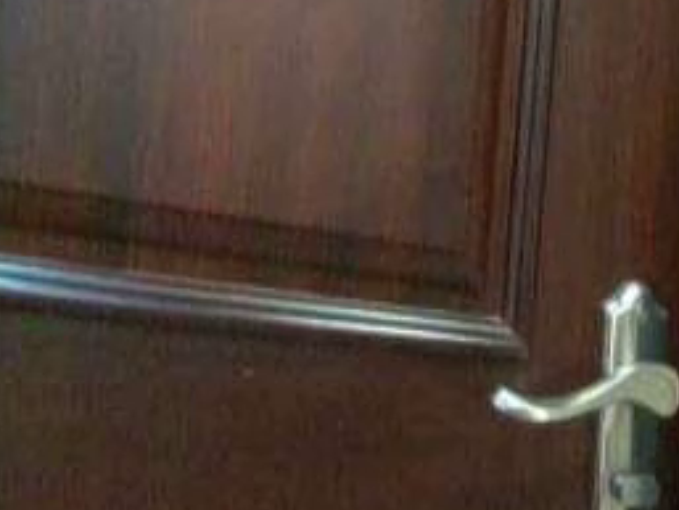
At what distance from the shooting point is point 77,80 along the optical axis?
0.482 meters

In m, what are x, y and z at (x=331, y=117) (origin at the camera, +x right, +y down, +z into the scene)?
(-0.001, -0.057, 0.497)

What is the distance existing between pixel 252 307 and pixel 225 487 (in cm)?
7.5

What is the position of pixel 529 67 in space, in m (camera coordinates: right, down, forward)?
(0.115, -0.085, 0.511)

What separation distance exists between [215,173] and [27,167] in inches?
3.49

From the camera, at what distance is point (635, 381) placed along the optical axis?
46.7 centimetres

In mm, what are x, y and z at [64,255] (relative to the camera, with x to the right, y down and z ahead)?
(-134, 1, 480)

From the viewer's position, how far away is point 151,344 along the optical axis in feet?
1.586

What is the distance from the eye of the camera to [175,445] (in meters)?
0.484

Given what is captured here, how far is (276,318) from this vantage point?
49.1 centimetres

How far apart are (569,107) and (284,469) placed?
0.233 meters

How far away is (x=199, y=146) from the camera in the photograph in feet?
1.604

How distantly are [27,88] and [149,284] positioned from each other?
91 millimetres

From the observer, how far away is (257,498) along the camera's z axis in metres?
0.489

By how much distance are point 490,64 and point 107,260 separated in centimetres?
22.5

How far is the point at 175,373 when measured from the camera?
485mm

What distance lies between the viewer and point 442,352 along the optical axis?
501mm

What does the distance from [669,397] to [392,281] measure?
17.0 centimetres
